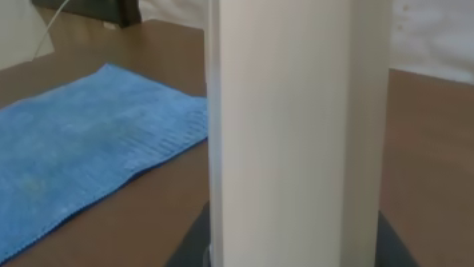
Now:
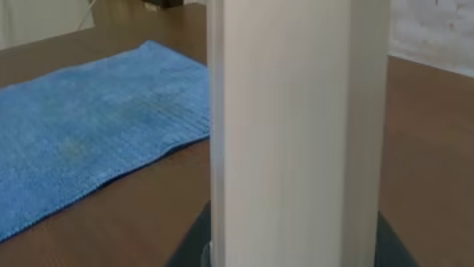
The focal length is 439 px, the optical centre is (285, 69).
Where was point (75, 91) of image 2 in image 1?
[32, 124]
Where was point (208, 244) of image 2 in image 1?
on the gripper
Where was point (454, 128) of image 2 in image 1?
[407, 128]
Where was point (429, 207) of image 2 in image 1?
[385, 209]
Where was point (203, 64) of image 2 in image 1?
[163, 84]
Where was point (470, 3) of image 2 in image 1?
[415, 4]
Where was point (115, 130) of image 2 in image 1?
[75, 161]
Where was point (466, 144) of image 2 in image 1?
[419, 143]
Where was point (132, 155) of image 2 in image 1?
[94, 186]
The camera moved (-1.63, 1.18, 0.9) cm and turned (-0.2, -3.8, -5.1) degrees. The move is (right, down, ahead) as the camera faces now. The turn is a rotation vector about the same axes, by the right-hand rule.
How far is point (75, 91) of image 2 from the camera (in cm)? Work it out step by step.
Same point in image 1: (32, 124)
Lens distortion: small
Without the rotation = (32, 124) rotated by (0.2, 3.8, 5.1) degrees = (66, 100)
Disparity in x = 66 - 75 = -9 px, too small to triangulate
Depth: about 53.5 cm
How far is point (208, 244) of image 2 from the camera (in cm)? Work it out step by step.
Same point in image 1: it moves with the camera, so can't triangulate
Depth: about 6.8 cm
